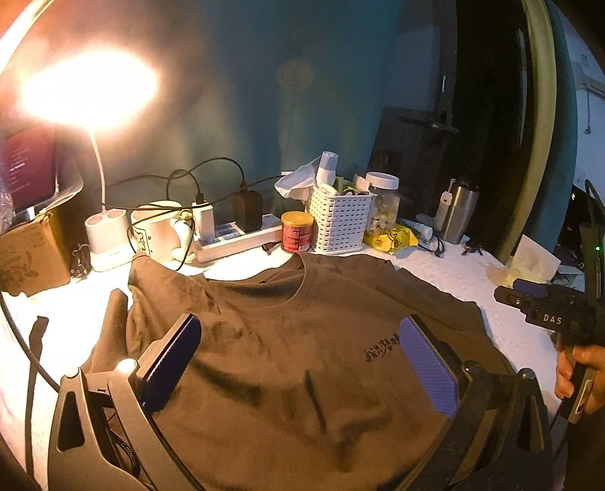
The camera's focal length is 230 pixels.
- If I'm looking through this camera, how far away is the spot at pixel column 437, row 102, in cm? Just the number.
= 47.2
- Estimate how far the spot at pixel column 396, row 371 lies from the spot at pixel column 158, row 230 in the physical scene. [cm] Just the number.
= 38.9
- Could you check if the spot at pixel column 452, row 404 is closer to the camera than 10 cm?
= yes
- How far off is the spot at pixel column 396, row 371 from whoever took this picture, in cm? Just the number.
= 22.1
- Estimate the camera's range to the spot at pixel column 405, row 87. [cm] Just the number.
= 45.5
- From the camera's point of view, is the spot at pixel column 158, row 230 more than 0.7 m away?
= no
